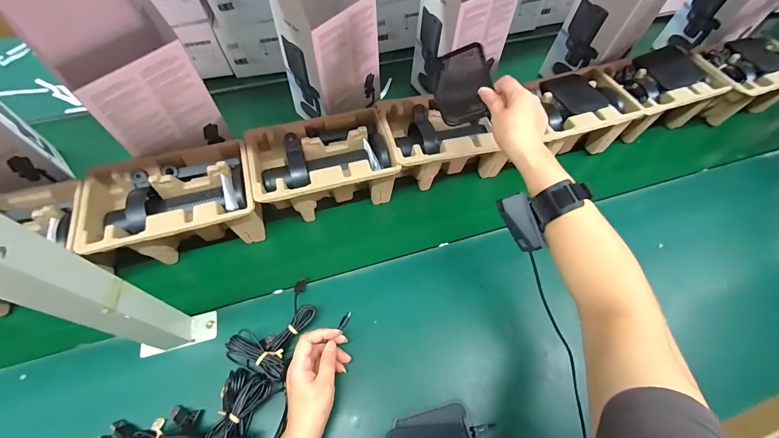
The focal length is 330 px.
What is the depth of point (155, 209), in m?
0.463
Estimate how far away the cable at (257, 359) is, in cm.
43.4
